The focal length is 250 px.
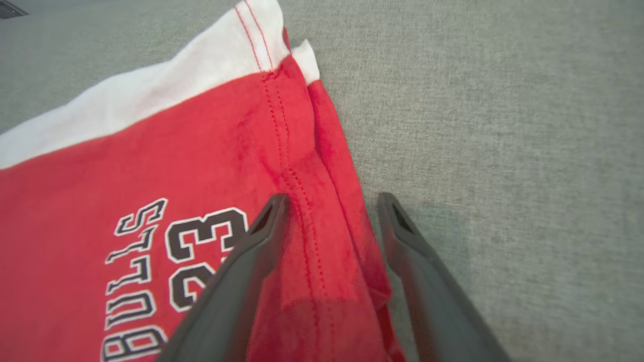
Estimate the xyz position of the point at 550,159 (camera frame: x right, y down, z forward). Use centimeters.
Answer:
(8.5, -0.8, 8.9)

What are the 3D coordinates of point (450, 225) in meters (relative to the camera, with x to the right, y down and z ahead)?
(0.046, 0.016, 0.089)

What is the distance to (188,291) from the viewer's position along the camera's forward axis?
93mm

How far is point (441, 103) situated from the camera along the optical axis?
0.104 m

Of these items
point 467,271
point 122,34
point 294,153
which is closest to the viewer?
point 467,271

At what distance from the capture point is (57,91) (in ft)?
0.519

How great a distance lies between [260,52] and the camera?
11.7cm

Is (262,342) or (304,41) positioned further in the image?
(304,41)

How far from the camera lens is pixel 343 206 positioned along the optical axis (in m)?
0.098

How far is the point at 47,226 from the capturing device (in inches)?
4.54

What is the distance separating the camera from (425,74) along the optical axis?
0.362ft

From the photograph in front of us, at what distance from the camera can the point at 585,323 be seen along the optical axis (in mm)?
73

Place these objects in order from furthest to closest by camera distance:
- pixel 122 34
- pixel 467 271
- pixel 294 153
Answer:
1. pixel 122 34
2. pixel 294 153
3. pixel 467 271

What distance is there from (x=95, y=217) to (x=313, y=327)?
0.113 meters

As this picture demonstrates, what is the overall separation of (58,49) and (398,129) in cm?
25.7

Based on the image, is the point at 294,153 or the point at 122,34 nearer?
the point at 294,153

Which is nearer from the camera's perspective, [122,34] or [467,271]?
[467,271]

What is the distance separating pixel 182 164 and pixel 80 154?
0.200ft

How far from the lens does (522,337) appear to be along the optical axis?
76mm

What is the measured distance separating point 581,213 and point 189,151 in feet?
0.515

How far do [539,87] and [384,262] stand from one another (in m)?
0.096

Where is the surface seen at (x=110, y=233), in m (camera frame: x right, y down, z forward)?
(-0.096, 0.024, 0.109)

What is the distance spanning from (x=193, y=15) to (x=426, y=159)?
0.176 metres
